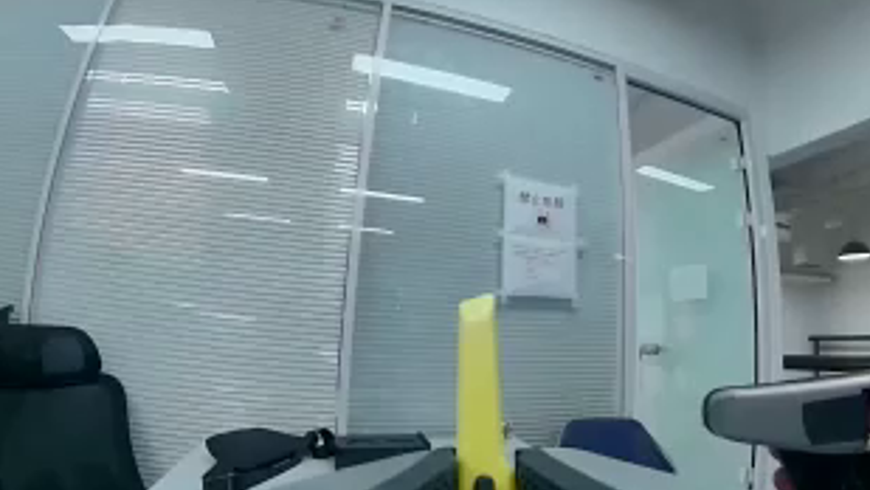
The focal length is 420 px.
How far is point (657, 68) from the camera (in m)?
1.94
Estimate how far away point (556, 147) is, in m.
1.65
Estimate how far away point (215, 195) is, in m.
1.21
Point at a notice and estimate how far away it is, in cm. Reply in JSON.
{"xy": [533, 249], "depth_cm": 153.4}
